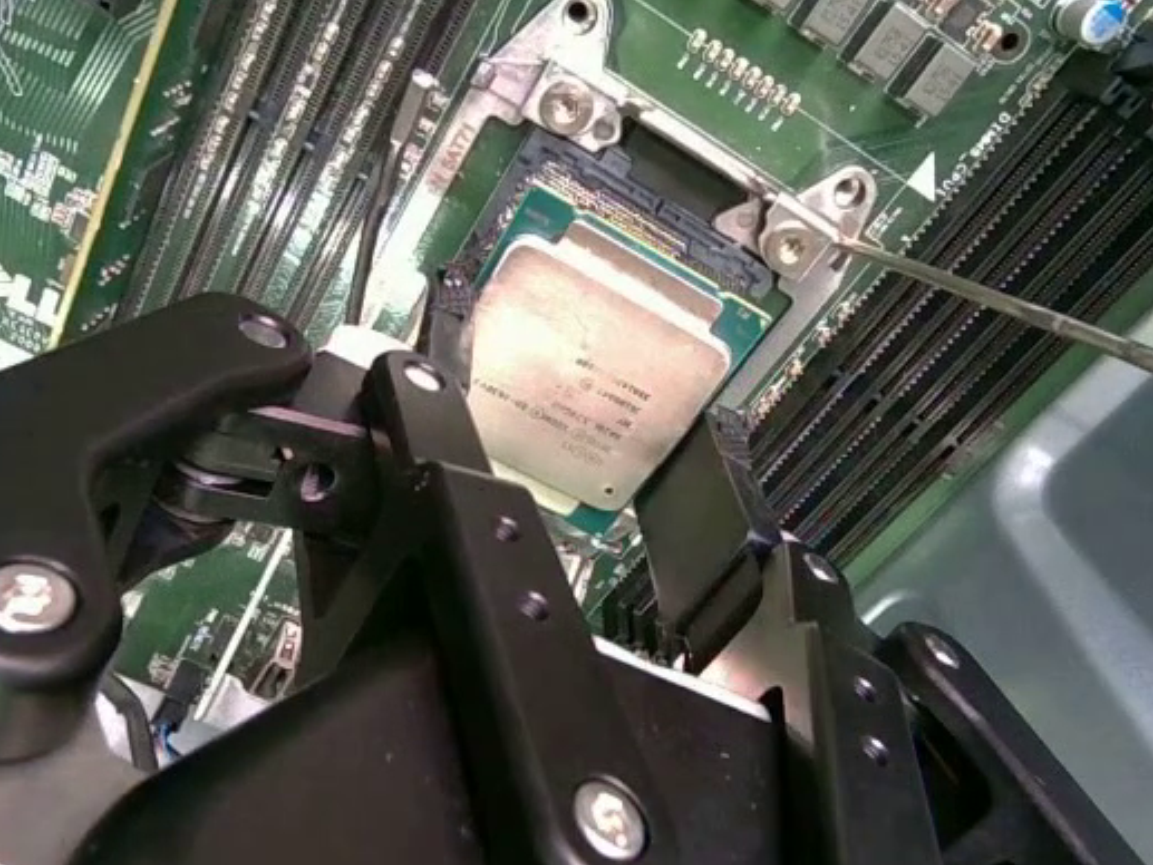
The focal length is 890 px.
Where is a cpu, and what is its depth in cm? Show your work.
Location: (594, 348)
Opposite edges: (475, 297), (693, 424)
Span in pixels = sqrt((693 - 475)**2 + (424 - 297)**2) = 252 px
Real span ~ 4.3 cm
Distance = focal length * real span / span in pixels = 890 * 4.3 / 252 = 15.2 cm
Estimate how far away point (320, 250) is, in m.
0.16
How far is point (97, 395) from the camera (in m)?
0.08
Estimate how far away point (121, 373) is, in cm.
8.9
